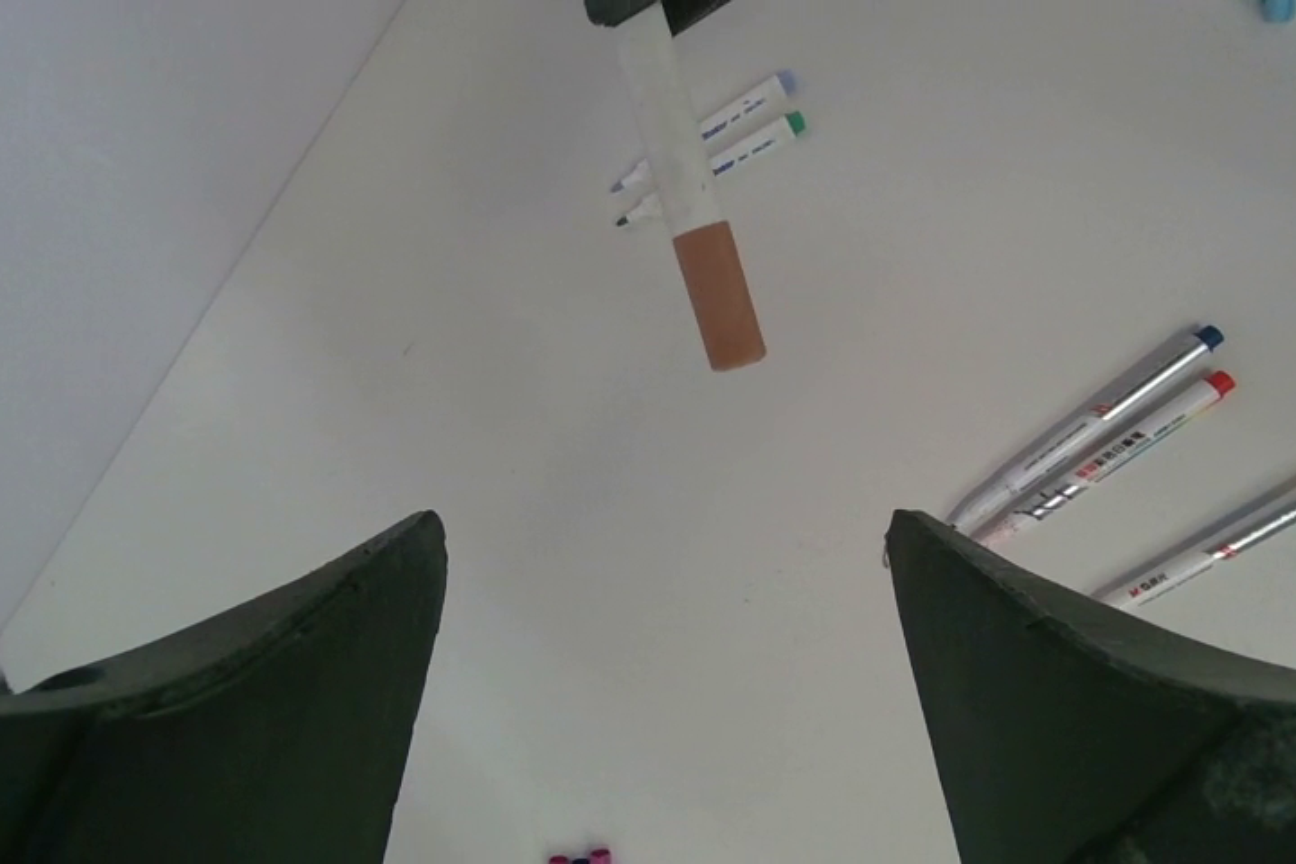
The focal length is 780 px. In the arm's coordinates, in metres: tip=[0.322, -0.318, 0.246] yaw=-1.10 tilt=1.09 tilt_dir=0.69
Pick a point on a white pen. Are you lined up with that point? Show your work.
White pen: pixel (1199, 396)
Where the gripper would land if it went straight down: (863, 546)
Error right in the image ≈ 0.138 m
Error up in the image ≈ 0.057 m
Image right, in the arm's axes = (cos(yaw), sin(yaw)) = (cos(-1.10), sin(-1.10)) = (0.454, -0.891)
Image up, in the arm's axes = (-sin(yaw), cos(yaw)) = (0.891, 0.454)
Move = error right × image right + error up × image up = 0.138 × (0.454, -0.891) + 0.057 × (0.891, 0.454) = (0.113, -0.097) m
New position = tip + move = (0.322, -0.318) + (0.113, -0.097) = (0.435, -0.415) m
Distance to move = √(0.113² + (-0.097)²) = 0.149 m
Lined up (within 0.02 m)? 0.149 ≥ 0.02, so no
